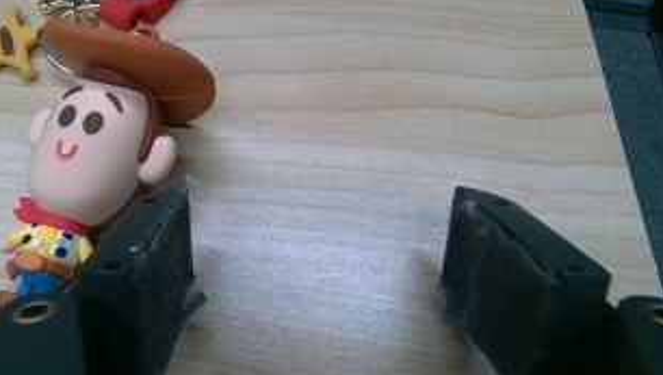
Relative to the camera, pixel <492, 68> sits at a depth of 0.149 meters.
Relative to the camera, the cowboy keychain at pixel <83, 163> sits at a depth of 0.090 meters.
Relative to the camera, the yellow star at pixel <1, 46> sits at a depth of 0.131 meters.
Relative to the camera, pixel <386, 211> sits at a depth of 0.119 meters.
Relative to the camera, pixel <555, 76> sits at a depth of 0.150 meters.
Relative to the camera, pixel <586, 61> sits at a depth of 0.154 meters.
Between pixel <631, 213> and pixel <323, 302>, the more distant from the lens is pixel <631, 213>.
